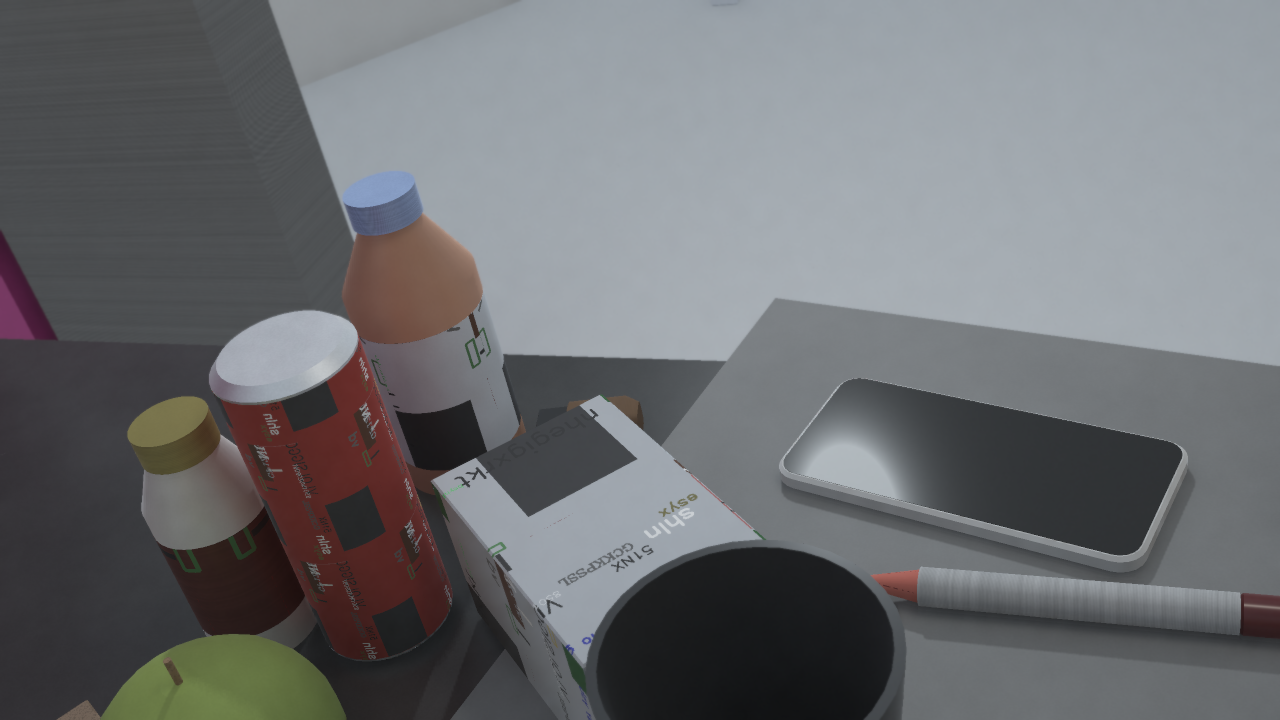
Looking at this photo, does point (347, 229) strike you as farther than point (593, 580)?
Yes

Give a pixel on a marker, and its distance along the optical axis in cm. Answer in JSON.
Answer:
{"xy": [1089, 600], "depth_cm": 46.4}

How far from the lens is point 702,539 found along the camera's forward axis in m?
0.441

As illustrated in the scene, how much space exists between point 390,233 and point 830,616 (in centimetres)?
25.4

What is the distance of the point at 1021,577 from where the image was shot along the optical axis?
476mm

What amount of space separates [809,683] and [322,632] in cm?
21.5

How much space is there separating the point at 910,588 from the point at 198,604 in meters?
0.270

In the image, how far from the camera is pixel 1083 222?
2.290m

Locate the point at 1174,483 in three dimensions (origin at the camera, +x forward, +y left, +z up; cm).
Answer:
(50.9, -20.2, -4.7)

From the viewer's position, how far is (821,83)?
9.660 ft

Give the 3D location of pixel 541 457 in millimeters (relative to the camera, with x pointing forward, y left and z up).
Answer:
(493, 36, -36)

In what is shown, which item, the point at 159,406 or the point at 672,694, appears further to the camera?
the point at 159,406

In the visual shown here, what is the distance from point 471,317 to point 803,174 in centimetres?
211.9

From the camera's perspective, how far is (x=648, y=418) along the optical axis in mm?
620

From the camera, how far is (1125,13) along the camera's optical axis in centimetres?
294.4

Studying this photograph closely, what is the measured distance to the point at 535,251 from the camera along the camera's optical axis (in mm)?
2569

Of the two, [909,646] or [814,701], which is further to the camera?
[909,646]

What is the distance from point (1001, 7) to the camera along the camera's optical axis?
121.95 inches
